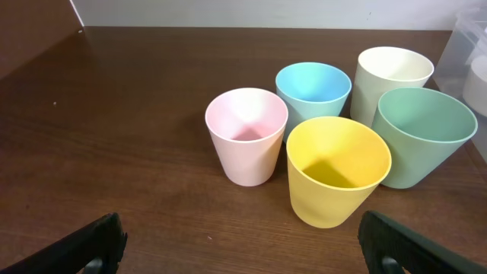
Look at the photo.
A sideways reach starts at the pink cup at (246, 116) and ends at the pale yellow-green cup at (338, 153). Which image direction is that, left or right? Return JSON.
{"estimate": "right"}
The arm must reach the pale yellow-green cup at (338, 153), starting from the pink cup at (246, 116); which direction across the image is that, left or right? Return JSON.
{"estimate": "right"}
